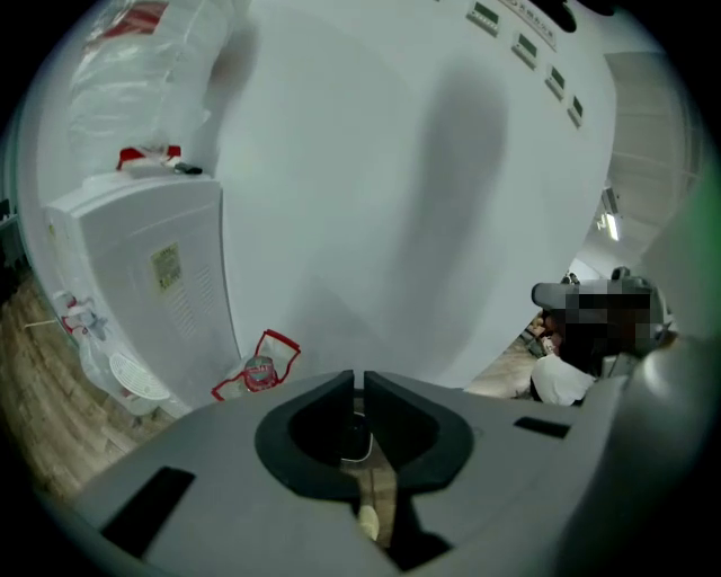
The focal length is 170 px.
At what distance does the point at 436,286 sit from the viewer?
44.5cm

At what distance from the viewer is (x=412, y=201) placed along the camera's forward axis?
0.323 m

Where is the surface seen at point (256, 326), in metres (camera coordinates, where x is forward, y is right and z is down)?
(0.488, -0.333, 0.121)

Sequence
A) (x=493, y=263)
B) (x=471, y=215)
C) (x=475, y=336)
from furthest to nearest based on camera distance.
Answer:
(x=475, y=336), (x=493, y=263), (x=471, y=215)

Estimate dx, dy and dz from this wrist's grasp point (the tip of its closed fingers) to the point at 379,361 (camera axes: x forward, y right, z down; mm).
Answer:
(511, 62, 225)

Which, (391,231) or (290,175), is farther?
(391,231)

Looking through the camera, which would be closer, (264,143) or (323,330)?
(264,143)

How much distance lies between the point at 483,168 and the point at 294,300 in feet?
1.843

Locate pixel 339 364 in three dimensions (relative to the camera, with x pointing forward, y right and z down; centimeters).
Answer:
(61.6, -8.0, 29.1)

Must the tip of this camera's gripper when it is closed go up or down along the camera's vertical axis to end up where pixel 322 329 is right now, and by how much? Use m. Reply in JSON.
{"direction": "down", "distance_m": 0.073}

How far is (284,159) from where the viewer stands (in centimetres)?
26.2

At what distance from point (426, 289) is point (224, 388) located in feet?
1.790

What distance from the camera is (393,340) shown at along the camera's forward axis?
1.833ft

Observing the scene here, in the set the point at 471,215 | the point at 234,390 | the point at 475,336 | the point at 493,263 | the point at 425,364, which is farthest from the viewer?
the point at 425,364

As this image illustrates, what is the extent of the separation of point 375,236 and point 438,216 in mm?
148

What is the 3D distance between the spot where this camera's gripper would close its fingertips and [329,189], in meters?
0.319

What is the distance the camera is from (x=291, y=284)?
413mm

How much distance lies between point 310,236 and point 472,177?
14.94 inches

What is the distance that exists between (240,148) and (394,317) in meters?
0.558

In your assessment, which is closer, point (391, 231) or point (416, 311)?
point (391, 231)

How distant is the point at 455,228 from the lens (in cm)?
35.8

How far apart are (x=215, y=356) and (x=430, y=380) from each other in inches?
35.73

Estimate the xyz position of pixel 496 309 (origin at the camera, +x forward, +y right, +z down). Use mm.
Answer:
(522, 492, 76)

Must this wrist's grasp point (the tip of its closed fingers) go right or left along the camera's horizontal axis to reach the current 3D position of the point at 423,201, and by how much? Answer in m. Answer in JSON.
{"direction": "right", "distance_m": 0.122}

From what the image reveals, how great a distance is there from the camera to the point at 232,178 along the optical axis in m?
0.265

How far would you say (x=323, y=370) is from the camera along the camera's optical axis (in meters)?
0.637

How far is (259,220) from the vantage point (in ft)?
1.051
